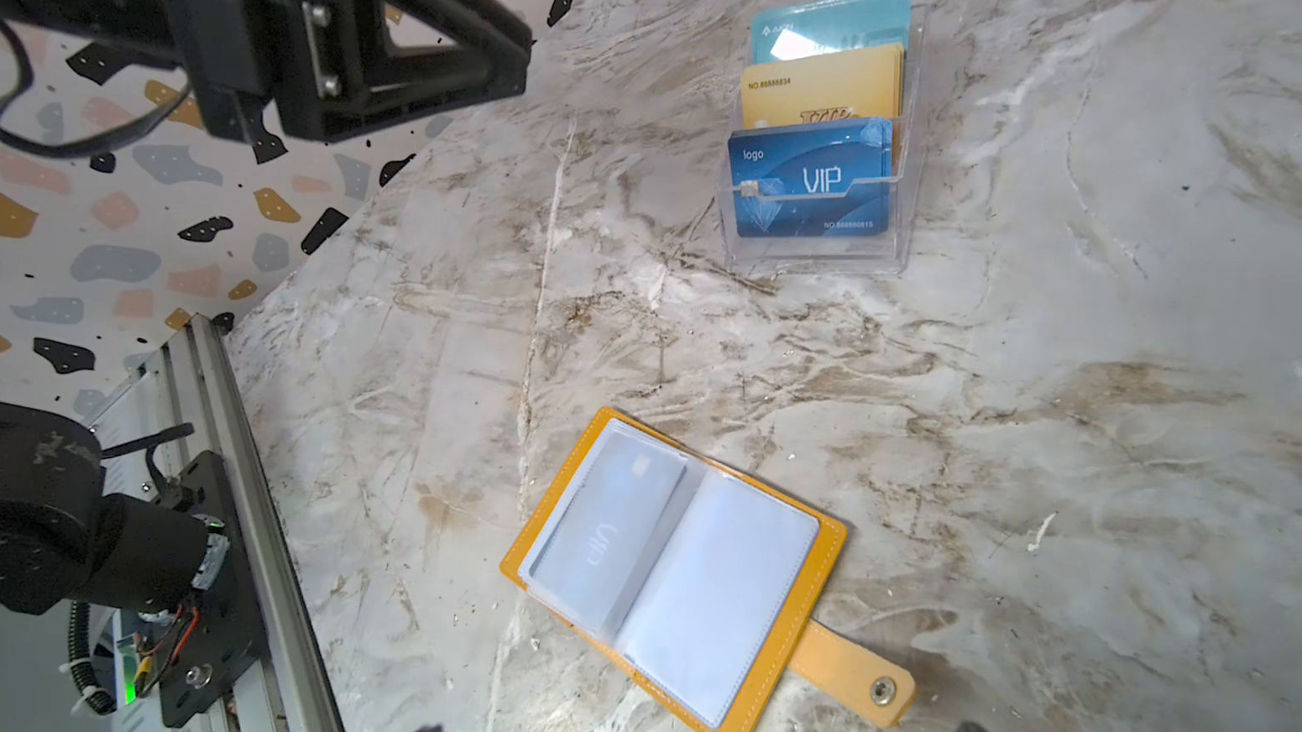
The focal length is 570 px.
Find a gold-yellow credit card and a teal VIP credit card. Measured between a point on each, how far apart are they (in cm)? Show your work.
Gold-yellow credit card: pixel (846, 84), depth ≈ 30.3 cm
Teal VIP credit card: pixel (869, 17), depth ≈ 30.3 cm
Gap across the image ≈ 3.6 cm
Depth gap = 30.3 - 30.3 = 0.0 cm
Total distance = √(gap across the image² + depth gap²) = √(3.6² + 0.0²) = 3.6 cm
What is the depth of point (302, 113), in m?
0.201
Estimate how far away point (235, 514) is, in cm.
40.8
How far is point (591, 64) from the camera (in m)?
0.521
